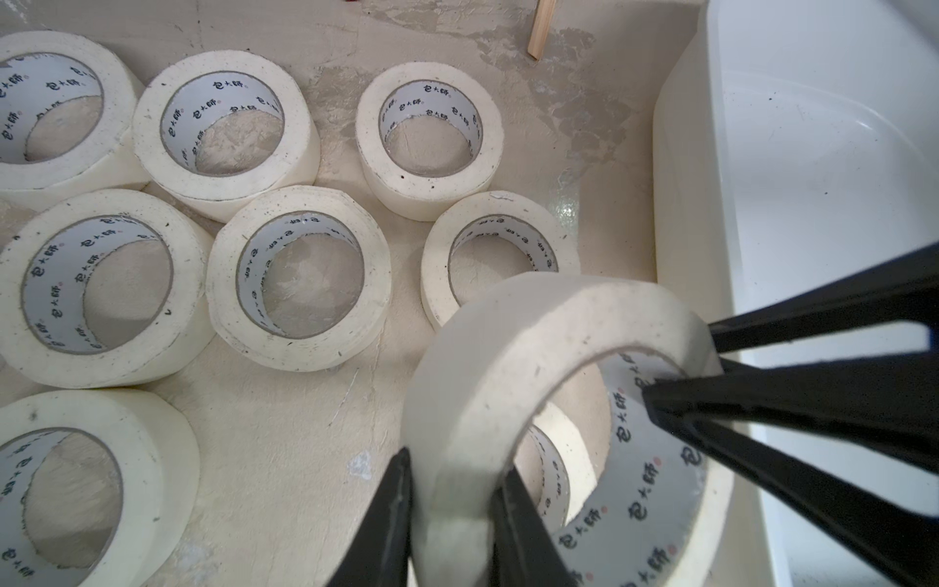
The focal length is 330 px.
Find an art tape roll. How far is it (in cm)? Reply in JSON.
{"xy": [418, 88], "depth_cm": 26.2}
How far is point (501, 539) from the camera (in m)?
0.06
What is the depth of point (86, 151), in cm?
21.1
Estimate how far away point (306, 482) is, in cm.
21.6
